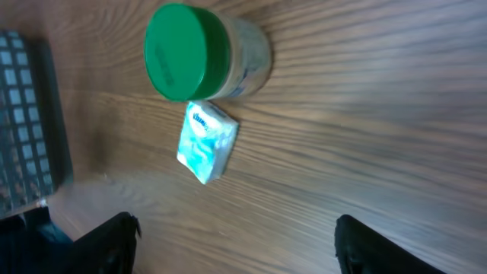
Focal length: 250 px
toward the jar, the camera-relative depth direction for the Kleenex pack: closer
Sliding the Kleenex pack over to the jar would move it in the image in this vertical direction: up.
